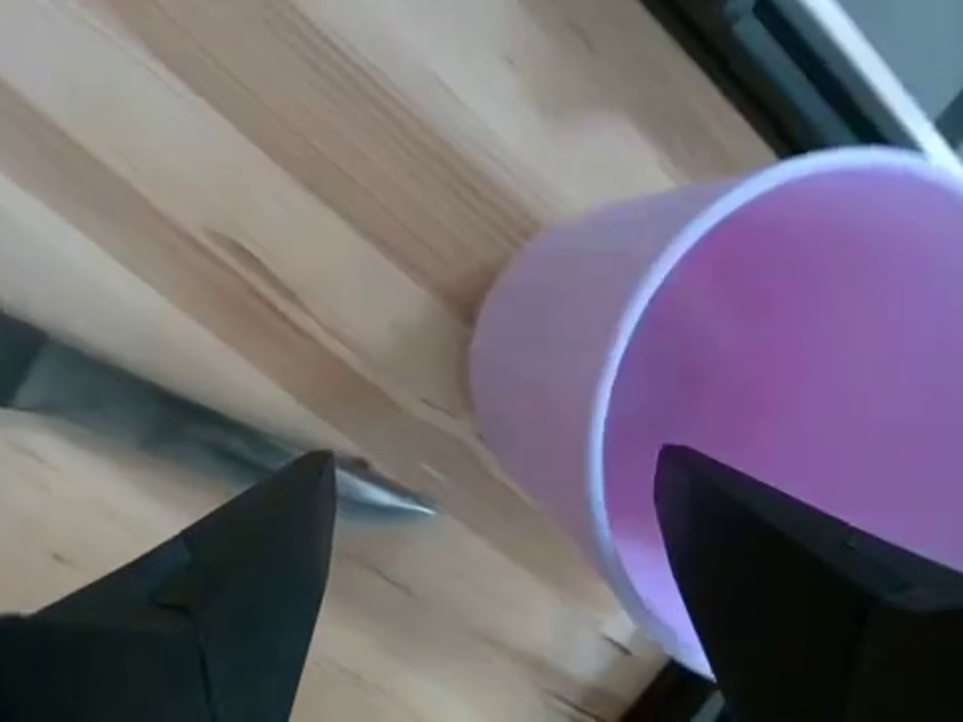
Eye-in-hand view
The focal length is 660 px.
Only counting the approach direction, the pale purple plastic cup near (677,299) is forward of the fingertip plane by 0.09 m.
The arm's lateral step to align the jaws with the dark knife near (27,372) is 0.11 m to the left.
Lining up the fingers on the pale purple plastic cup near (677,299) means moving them 0.06 m to the right and 0.01 m up.
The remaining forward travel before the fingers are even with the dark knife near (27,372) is 0.05 m.
